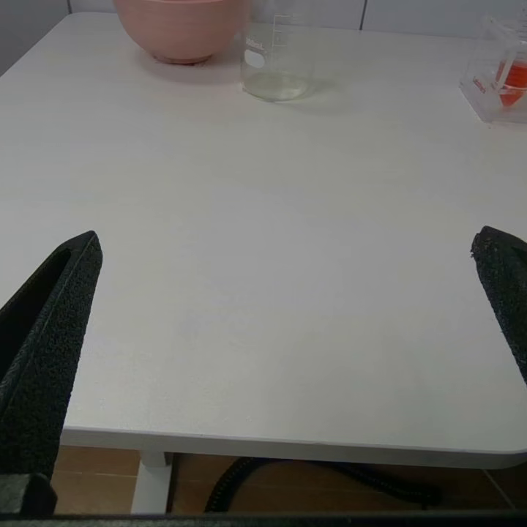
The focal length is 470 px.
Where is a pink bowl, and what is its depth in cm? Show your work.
Location: (184, 30)
Edge pixels: (126, 32), (236, 32)
Apparent span = 236 − 126 = 110 px
True span ≈ 11.6 cm
Depth = focal length × true span / apparent span = 470 × 11.6 / 110 = 49.6 cm
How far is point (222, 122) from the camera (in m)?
0.433
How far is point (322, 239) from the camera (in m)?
0.323
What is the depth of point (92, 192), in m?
0.348
